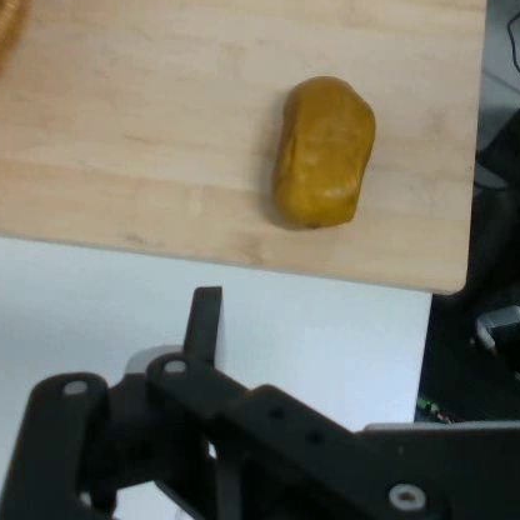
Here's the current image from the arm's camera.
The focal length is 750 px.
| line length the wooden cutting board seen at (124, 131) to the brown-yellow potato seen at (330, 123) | 13.1 centimetres |
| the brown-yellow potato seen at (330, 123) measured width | 5.1 centimetres |
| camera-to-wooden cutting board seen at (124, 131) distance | 47.4 centimetres |
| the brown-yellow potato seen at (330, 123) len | 9.0 centimetres |
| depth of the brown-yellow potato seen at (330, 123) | 43.7 centimetres |
